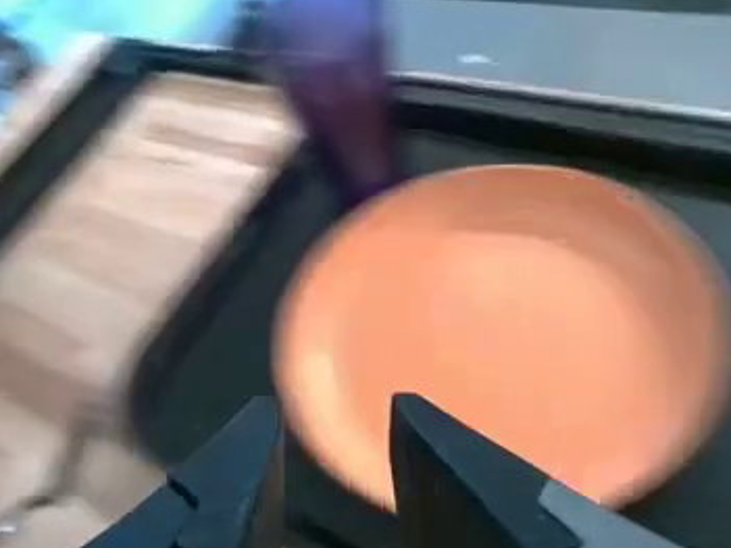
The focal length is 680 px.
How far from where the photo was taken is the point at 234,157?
61.9 centimetres

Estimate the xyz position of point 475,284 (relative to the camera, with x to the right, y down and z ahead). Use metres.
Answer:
(0.073, 0.008, 0.470)

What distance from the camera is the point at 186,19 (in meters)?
2.50

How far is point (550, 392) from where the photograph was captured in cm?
41.3

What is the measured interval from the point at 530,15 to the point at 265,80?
1510mm

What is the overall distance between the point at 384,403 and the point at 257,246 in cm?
18.2

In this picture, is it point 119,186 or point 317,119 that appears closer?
point 317,119

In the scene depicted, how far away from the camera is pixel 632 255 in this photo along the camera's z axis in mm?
440

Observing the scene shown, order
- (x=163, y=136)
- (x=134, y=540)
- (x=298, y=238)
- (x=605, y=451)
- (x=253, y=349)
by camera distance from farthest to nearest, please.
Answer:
1. (x=163, y=136)
2. (x=298, y=238)
3. (x=253, y=349)
4. (x=605, y=451)
5. (x=134, y=540)

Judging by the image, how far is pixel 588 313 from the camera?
438mm

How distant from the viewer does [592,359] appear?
16.51 inches

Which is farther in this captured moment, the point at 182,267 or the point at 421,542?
the point at 182,267

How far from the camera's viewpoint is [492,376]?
428mm

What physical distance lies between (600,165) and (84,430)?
42.2 centimetres

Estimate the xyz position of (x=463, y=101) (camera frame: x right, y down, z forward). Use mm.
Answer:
(75, -136, 554)

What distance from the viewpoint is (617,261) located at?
446 millimetres

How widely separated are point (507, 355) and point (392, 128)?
0.17 meters

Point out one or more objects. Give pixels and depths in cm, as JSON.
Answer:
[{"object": "plate", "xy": [505, 336], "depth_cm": 44.2}]
